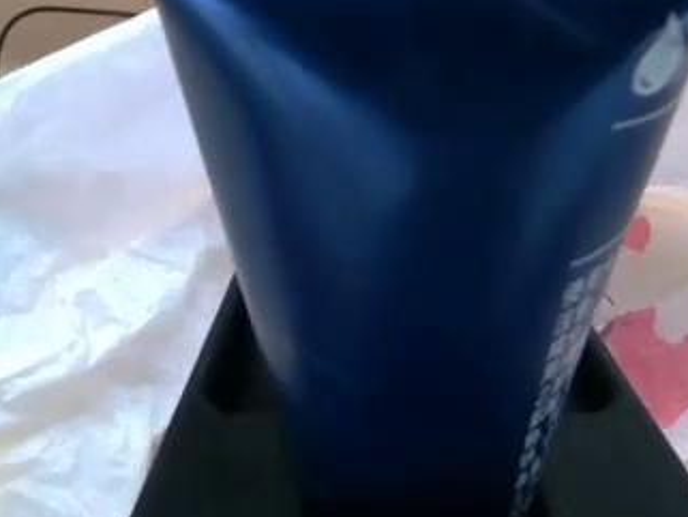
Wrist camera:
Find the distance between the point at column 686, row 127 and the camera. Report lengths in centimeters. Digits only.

19

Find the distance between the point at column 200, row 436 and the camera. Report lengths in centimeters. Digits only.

8

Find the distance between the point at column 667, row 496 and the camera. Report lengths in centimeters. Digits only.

7

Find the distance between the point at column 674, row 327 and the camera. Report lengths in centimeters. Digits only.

18

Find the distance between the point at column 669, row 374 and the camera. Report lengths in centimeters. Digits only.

18

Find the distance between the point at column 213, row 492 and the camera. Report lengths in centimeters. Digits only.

7

